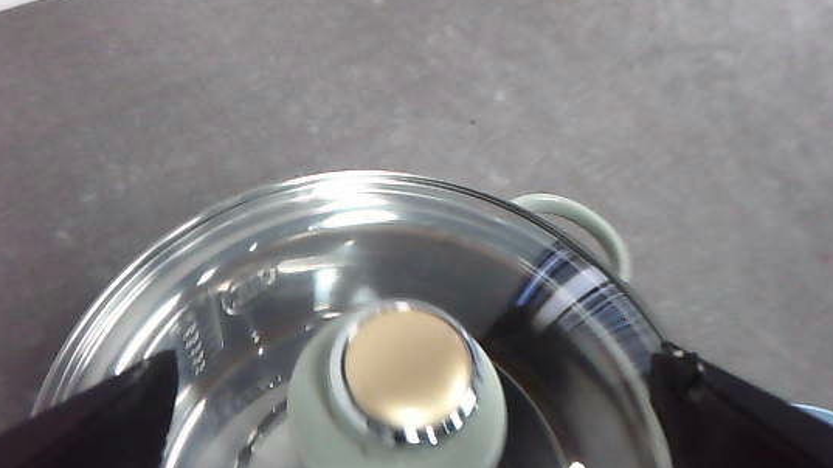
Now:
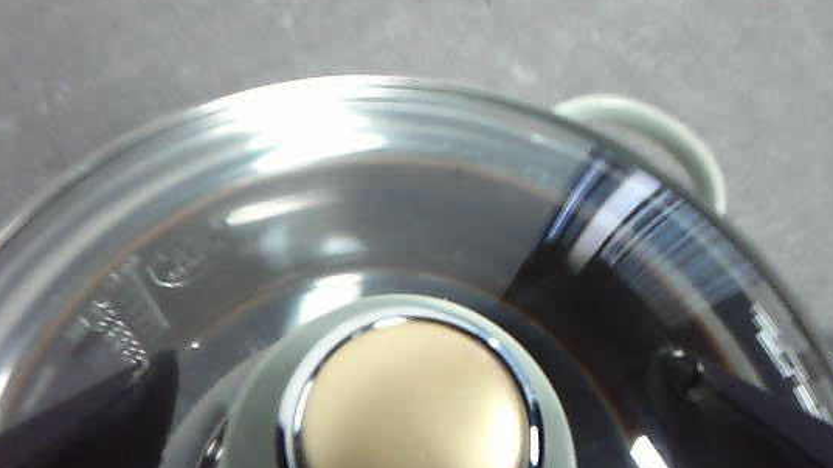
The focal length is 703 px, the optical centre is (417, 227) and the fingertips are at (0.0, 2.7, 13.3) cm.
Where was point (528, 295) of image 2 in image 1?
[498, 345]
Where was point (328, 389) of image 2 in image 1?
[361, 340]
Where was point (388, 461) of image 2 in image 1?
[394, 380]
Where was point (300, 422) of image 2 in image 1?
[345, 356]
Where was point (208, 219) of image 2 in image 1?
[265, 265]
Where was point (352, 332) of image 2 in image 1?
[375, 313]
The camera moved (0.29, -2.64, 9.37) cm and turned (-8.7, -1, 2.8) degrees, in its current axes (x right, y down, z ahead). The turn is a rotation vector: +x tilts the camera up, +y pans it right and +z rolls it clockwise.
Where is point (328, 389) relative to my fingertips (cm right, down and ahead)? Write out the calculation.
Match in image 1: (361, 340)
Lens distortion: small
With the camera's turn undone = (361, 340) rotated by (8.7, 1, -2.8) degrees = (377, 235)
Disparity in y = 235 - 389 = -154 px
Pixels from centre = 235 - 227 = 8 px
Depth = (focal length * move down - pixels from centre * move ahead) / disparity = (703 * (-2.64) - 8 * 9.37) / (-154) = (-1855.92 - 74.96) / (-154) = -1930.88 / (-154) = 12.5 cm
Right of the camera = (x - centre x) * depth / focal length = (328 - 417) * 12.5 / 703 = -1.6 cm
Down from the camera = (y - centre y) * depth / focal length = (389 - 227) * 12.5 / 703 = 2.9 cm
Offset = (right, down, depth) - fingertips = (-1.6, 2.9, 12.5) - (0.0, 2.7, 13.3) = (-1.6, 0.2, -0.8) cm
Between the fingers? yes
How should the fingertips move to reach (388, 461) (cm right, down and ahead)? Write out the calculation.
Match in image 1: (394, 380)
Lens distortion: small
With the camera's turn undone = (394, 380) rotated by (8.7, 1, -2.8) degrees = (411, 272)
Disparity in y = 272 - 461 = -189 px
Pixels from centre = 272 - 227 = 45 px
Depth = (focal length * move down - pixels from centre * move ahead) / disparity = (703 * (-2.64) - 45 * 9.37) / (-189) = (-1855.92 - 421.65) / (-189) = -2277.57 / (-189) = 12.1 cm
Right of the camera = (x - centre x) * depth / focal length = (388 - 417) * 12.1 / 703 = -0.5 cm
Down from the camera = (y - centre y) * depth / focal length = (461 - 227) * 12.1 / 703 = 4.0 cm
Offset = (right, down, depth) - fingertips = (-0.5, 4.0, 12.1) - (0.0, 2.7, 13.3) = (-0.5, 1.3, -1.2) cm
Between the fingers? yes
